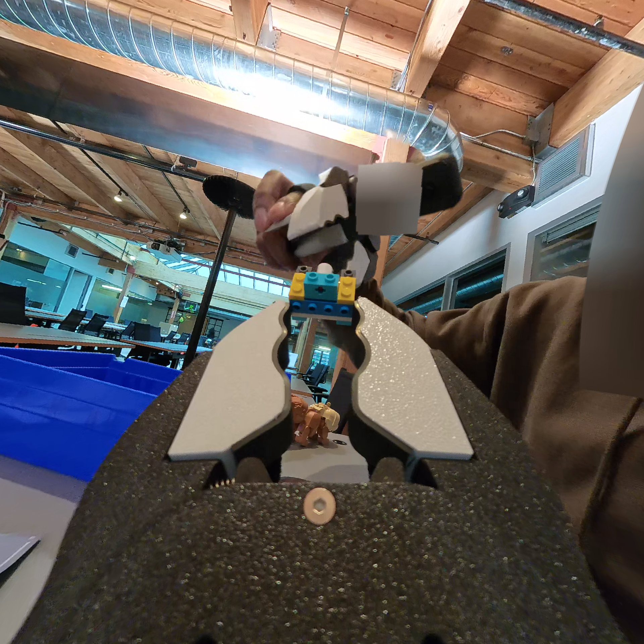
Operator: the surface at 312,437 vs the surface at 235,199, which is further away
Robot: The surface at 235,199 sits farther back.
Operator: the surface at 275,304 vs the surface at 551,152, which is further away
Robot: The surface at 551,152 sits farther back.
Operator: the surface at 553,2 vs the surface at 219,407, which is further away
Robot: The surface at 553,2 sits farther back.
